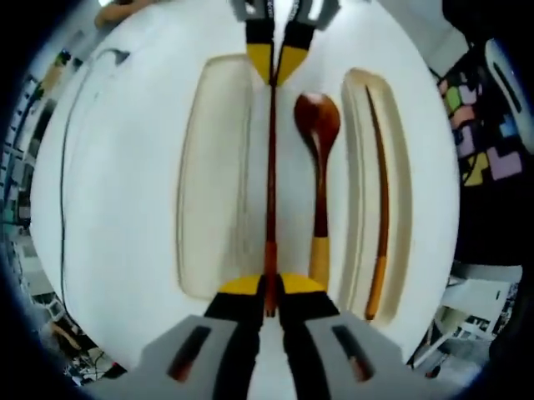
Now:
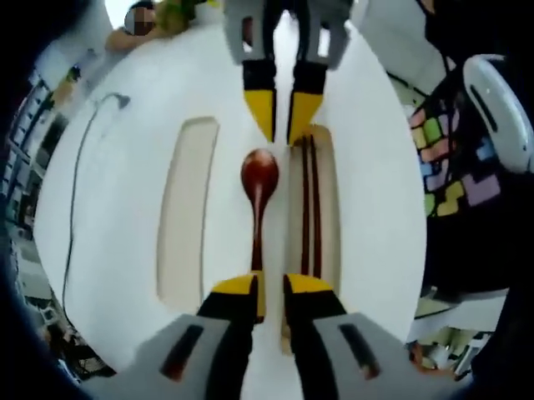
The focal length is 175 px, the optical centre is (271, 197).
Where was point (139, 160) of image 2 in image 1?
[145, 108]
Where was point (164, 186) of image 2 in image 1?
[182, 133]
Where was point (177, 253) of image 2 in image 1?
[206, 222]
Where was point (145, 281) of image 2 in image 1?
[160, 265]
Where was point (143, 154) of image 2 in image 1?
[149, 101]
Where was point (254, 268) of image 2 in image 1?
[317, 236]
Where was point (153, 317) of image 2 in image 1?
[174, 312]
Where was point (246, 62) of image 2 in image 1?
moved
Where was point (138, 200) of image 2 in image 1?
[143, 156]
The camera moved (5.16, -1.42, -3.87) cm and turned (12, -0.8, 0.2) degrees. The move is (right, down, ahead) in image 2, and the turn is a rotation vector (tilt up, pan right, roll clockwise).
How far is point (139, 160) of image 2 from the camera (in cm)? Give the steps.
Match in image 1: (145, 108)
Lens distortion: too large to triangulate
Depth ~ 19.7 cm
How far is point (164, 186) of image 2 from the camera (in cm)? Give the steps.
Match in image 1: (182, 133)
Lens distortion: too large to triangulate
Depth ~ 18.2 cm
